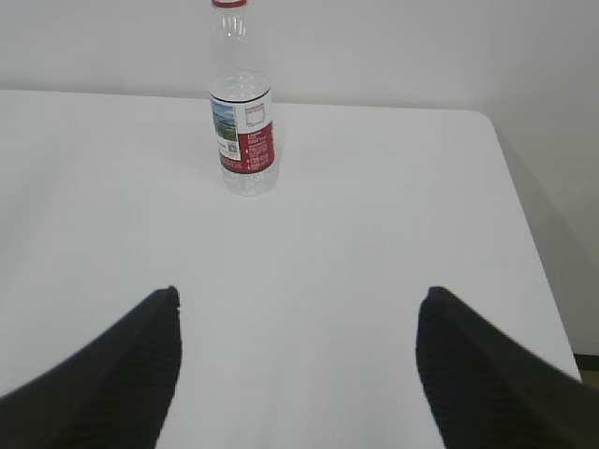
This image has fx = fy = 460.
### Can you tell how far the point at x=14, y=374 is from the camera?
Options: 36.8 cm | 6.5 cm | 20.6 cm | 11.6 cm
36.8 cm

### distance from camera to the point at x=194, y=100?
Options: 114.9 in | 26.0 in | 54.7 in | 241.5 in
26.0 in

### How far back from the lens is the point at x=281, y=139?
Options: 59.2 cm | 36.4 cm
59.2 cm

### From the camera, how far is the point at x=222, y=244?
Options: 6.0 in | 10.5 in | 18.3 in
18.3 in

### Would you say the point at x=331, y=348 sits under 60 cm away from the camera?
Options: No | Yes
Yes

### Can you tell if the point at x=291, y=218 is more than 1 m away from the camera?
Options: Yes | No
No

